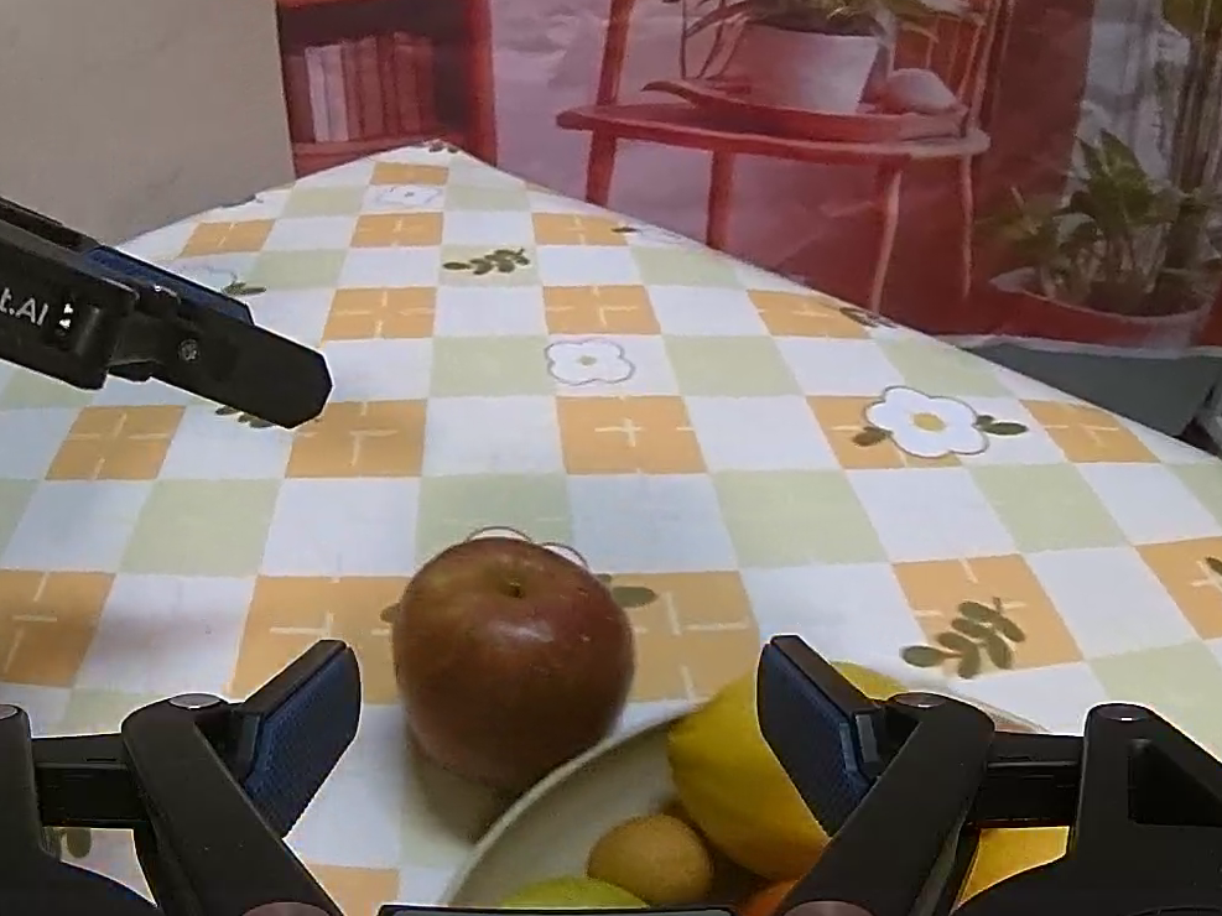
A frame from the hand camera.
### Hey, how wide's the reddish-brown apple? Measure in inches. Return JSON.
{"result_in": 2.4}

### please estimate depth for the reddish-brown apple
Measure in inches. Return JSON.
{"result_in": 8.3}

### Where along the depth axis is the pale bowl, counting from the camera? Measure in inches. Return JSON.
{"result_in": 8.3}

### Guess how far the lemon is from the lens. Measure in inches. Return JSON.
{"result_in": 7.5}

